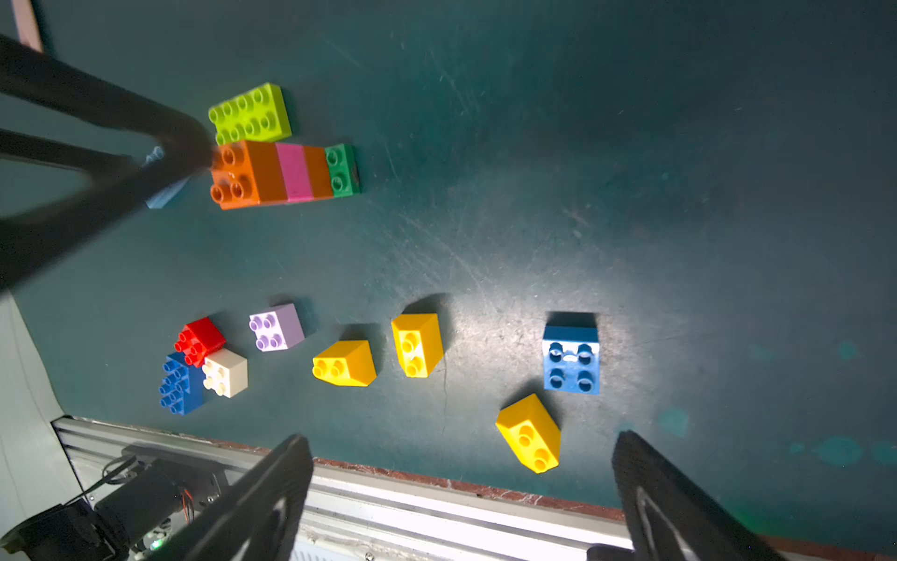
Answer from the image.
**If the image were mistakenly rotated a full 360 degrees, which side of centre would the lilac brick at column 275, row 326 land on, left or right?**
left

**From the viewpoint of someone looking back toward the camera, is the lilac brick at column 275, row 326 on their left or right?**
right

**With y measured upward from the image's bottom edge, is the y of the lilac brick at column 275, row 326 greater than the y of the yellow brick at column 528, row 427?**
yes

